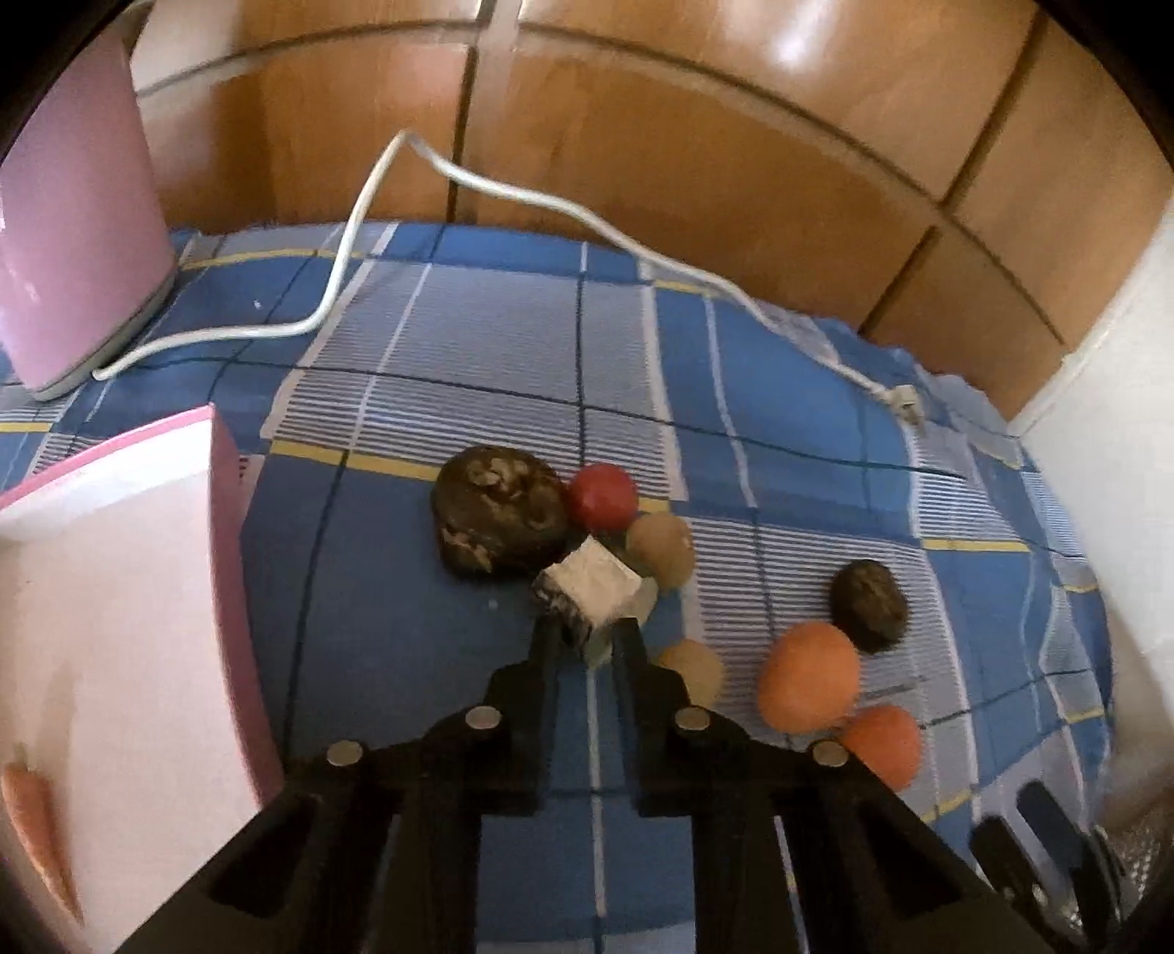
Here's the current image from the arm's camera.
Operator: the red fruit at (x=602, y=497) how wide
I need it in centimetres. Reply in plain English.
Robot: The true width of the red fruit at (x=602, y=497) is 2.4 cm.
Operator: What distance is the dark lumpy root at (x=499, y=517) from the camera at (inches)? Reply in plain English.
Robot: Seen from the camera, the dark lumpy root at (x=499, y=517) lies at a depth of 5.2 in.
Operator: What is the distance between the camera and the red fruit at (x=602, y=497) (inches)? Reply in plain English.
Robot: The red fruit at (x=602, y=497) has a depth from the camera of 6.0 in.
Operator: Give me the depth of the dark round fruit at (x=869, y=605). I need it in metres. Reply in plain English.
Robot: The dark round fruit at (x=869, y=605) sits 0.160 m from the camera.
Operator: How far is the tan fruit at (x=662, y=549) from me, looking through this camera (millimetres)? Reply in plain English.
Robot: The estimated depth of the tan fruit at (x=662, y=549) from the camera is 148 mm.
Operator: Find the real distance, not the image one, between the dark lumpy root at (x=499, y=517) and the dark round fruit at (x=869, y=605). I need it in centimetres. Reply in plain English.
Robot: Taking depth into account, the dark lumpy root at (x=499, y=517) and the dark round fruit at (x=869, y=605) are 15.3 cm apart.
